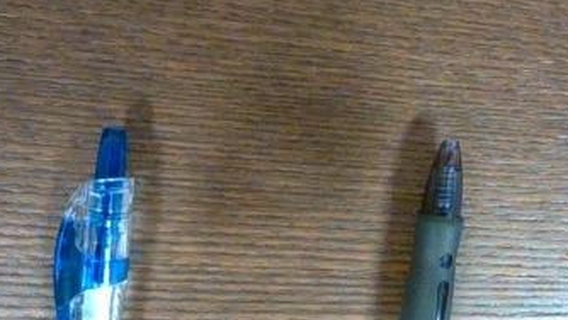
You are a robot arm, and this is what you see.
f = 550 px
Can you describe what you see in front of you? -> I see two pens set well apart, with their lower parts running out of the bottom of the view. One has blue and clear plastic, and the other is dark and greyish. Behind them is a brown surface with a wood-grain pattern.
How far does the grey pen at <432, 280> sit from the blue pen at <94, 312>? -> 2.9 inches
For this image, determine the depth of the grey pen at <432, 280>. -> 4.8 inches
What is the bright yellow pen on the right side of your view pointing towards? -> The pen on the right is dark grey rather than yellow, and its visible end points towards the top of the view.
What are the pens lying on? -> A brown wood-grain surface
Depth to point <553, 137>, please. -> 5.1 inches
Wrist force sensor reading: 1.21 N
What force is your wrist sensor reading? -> 1.21 N
